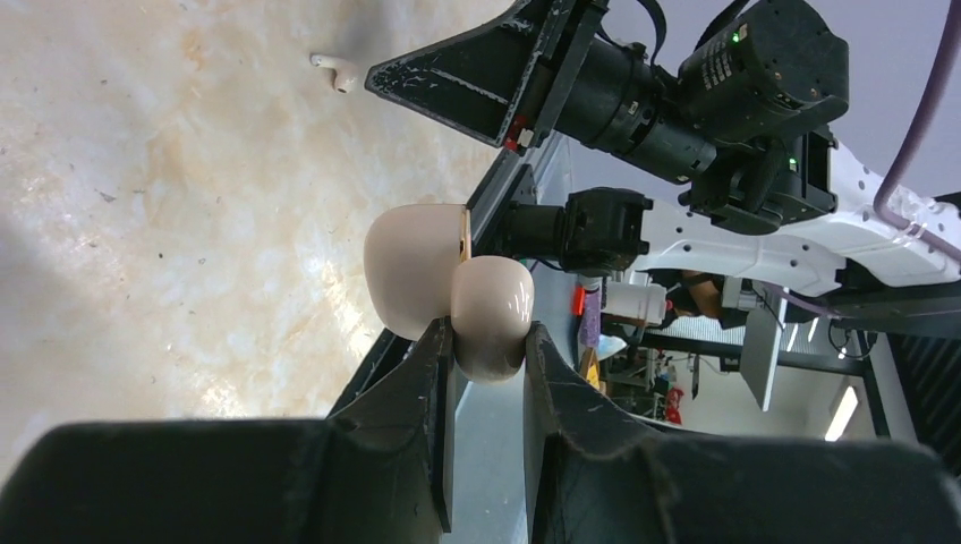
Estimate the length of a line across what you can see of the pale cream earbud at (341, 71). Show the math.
Actual size: about 2.5 cm
Edge pixels: (326, 55), (355, 87)
Apparent size = sqrt((355 - 326)^2 + (87 - 55)^2) = 43 px
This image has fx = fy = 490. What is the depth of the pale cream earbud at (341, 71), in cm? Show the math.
Depth = focal length * actual size / apparent size = 490 * 2.5 / 43 = 28.5 cm
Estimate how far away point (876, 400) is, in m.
4.180
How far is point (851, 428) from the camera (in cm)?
452.4
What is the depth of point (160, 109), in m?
0.192
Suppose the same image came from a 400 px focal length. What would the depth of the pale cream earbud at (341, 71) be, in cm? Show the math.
Depth = focal length * actual size / apparent size = 400 * 2.5 / 43 = 23.3 cm
